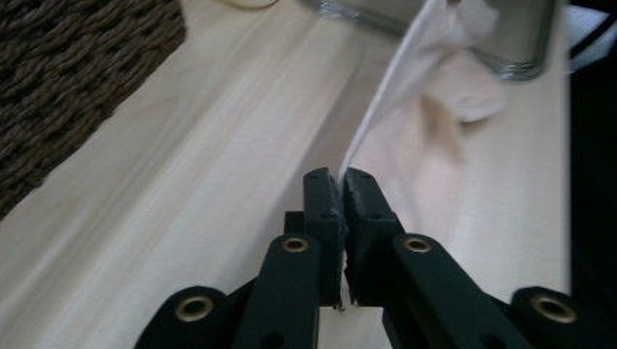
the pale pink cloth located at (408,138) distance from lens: 189 mm
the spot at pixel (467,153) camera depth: 190 mm
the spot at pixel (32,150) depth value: 147 mm
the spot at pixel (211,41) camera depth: 224 mm
